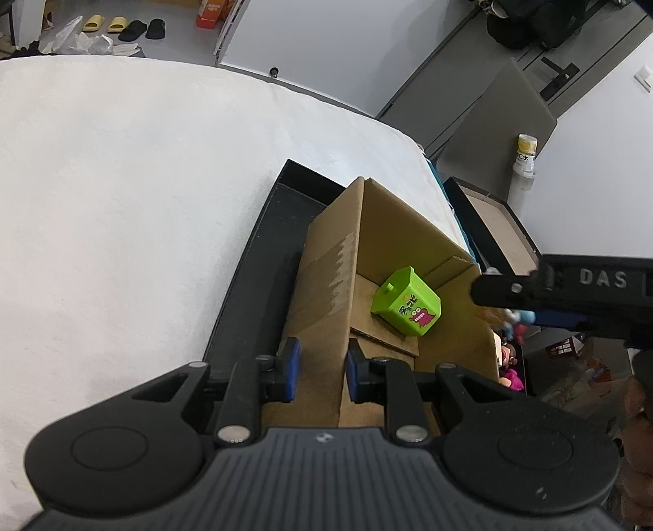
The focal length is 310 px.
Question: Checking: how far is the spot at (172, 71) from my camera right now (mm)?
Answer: roughly 348 millimetres

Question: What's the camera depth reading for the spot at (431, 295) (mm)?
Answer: roughly 279 millimetres

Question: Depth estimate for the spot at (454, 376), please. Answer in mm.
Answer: roughly 84 millimetres

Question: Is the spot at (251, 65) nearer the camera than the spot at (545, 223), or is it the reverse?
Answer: the spot at (545, 223)

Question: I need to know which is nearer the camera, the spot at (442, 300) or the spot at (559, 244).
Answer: the spot at (442, 300)

